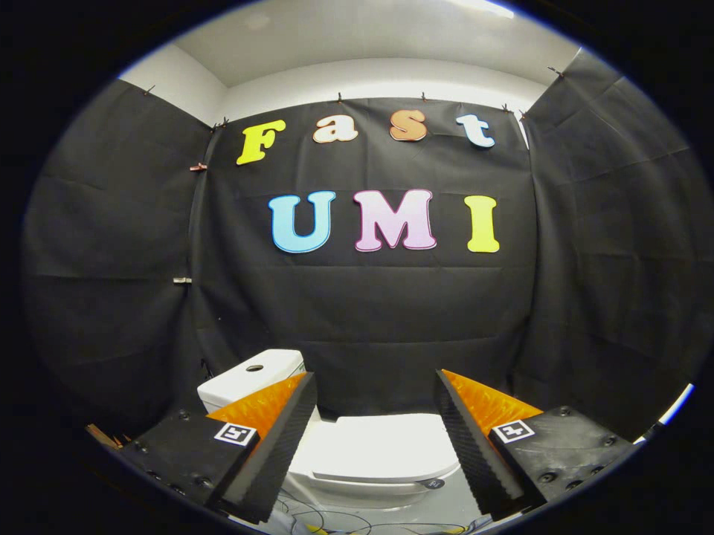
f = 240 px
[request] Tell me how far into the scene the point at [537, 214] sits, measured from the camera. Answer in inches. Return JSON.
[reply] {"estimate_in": 38.5}
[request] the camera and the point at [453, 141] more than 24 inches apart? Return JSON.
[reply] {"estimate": true}
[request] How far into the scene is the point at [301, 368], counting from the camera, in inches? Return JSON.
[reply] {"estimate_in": 24.0}
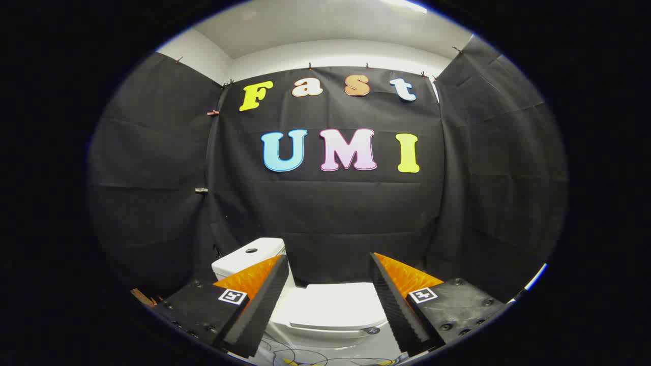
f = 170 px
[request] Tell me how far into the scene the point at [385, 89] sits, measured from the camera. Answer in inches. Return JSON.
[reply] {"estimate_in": 43.0}
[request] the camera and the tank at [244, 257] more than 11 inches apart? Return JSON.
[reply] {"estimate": true}
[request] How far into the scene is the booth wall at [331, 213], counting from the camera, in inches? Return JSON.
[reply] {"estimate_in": 38.6}
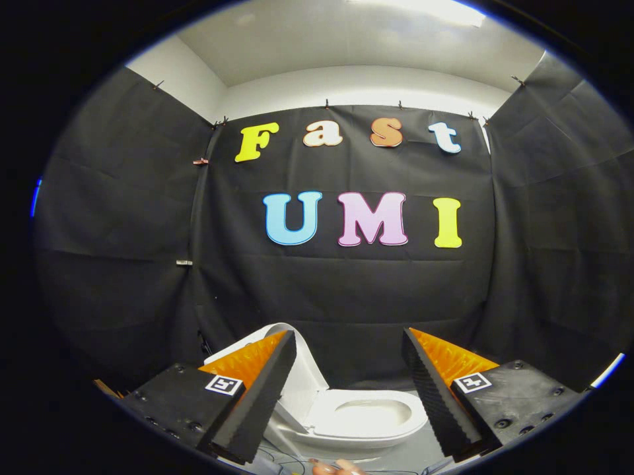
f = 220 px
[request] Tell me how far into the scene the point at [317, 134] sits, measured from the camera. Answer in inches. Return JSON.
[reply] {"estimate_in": 48.8}
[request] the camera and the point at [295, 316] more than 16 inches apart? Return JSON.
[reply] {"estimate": true}
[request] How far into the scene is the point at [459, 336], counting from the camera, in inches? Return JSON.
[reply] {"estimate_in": 34.6}
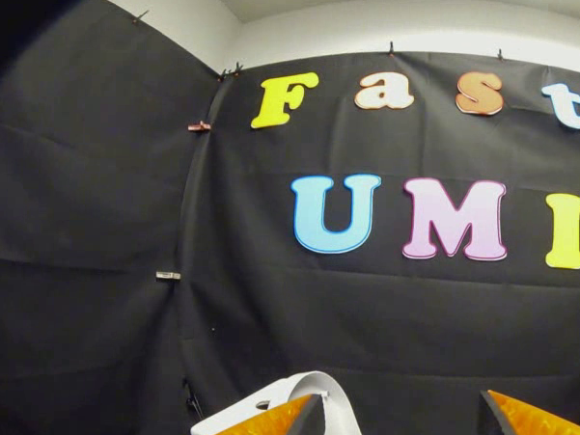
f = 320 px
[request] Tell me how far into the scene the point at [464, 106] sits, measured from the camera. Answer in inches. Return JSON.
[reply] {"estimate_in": 42.8}
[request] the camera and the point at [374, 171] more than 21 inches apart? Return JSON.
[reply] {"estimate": true}
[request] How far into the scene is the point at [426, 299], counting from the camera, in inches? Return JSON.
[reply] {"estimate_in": 33.8}
